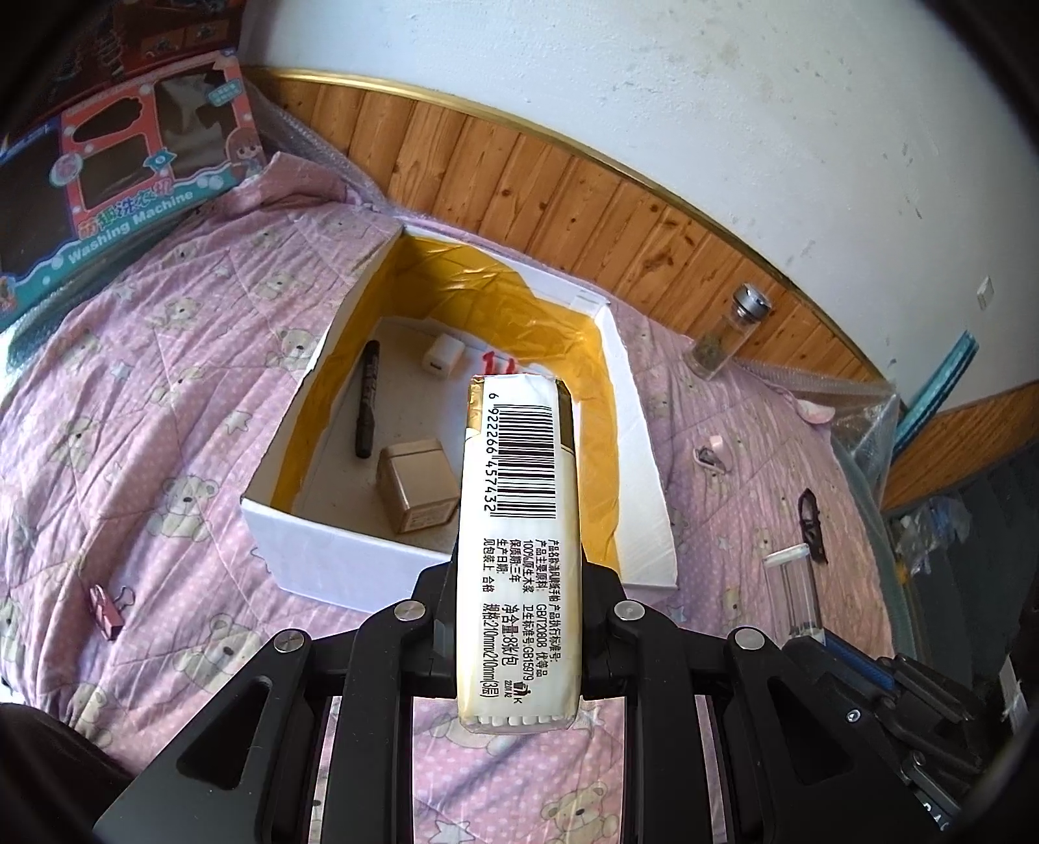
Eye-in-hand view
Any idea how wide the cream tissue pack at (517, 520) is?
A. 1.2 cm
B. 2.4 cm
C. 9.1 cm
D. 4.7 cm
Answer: B.
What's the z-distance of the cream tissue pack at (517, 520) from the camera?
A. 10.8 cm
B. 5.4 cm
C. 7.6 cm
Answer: C.
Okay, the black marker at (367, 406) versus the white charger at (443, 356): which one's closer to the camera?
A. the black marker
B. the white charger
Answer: A.
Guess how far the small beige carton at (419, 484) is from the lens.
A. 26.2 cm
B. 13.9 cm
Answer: A.
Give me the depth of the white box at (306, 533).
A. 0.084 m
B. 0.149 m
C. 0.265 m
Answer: B.
